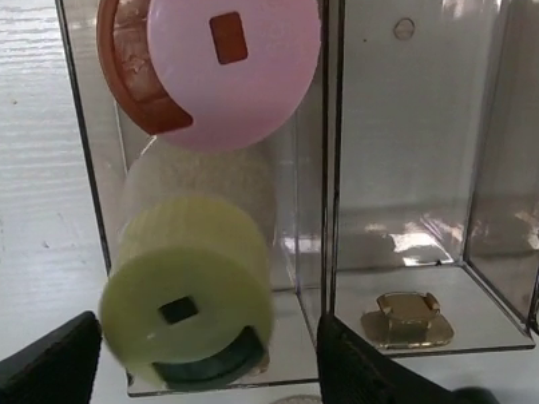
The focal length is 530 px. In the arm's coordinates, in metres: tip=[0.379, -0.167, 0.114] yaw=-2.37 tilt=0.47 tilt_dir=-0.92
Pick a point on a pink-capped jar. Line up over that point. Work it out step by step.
Pink-capped jar: pixel (209, 27)
Where the gripper would land: (204, 319)
Gap right in the picture ≈ 0.002 m
Gap up in the picture ≈ 0.076 m
Picture right, in the arm's axes = (cos(yaw), sin(yaw)) = (cos(-2.37), sin(-2.37)) = (-0.717, -0.697)
Picture up, in the arm's axes = (-sin(yaw), cos(yaw)) = (0.697, -0.717)
Move = gap right × picture right + gap up × picture up = 0.002 × (-0.717, -0.697) + 0.076 × (0.697, -0.717) = (0.052, -0.056) m
Target = tip + move = (0.379, -0.167) + (0.052, -0.056) = (0.431, -0.223) m
Length of the move = √(0.052² + (-0.056)²) = 0.076 m
Lined up before the move (within 0.02 m)? 0.076 ≥ 0.02, so no
